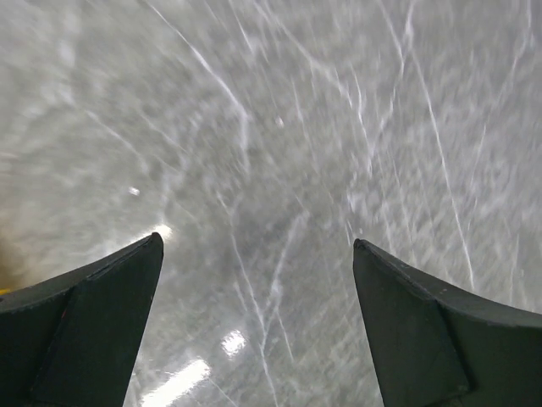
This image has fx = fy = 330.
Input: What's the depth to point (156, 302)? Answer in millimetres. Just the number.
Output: 331
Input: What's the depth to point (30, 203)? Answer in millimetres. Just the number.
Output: 314
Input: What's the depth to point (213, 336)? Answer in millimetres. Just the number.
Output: 341
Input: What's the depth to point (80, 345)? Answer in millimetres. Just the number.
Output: 86
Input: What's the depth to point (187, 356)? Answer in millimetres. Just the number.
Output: 333
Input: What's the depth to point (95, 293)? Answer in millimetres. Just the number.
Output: 92
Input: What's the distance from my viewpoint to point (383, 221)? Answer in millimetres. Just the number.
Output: 401
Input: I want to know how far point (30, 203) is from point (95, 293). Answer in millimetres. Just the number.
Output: 287
